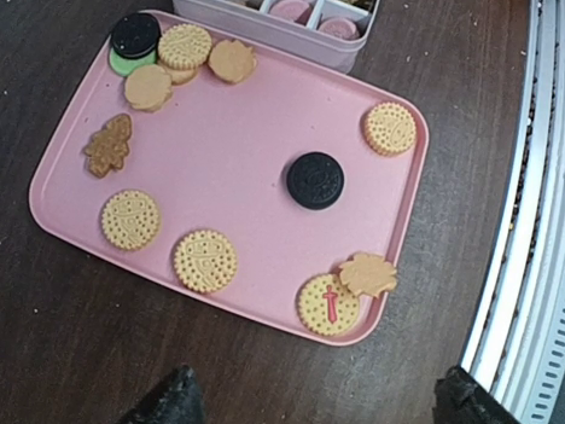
Would a coin placed midway between the black cookie at <316, 175> and the round golden cookie at <130, 214> be on the left of the round golden cookie at <130, 214> in the photo?
Answer:
No.
If I'm facing the camera, should I look to my left or right of the black cookie at <316, 175> to find the round golden cookie at <130, 214>?
Answer:
Right.
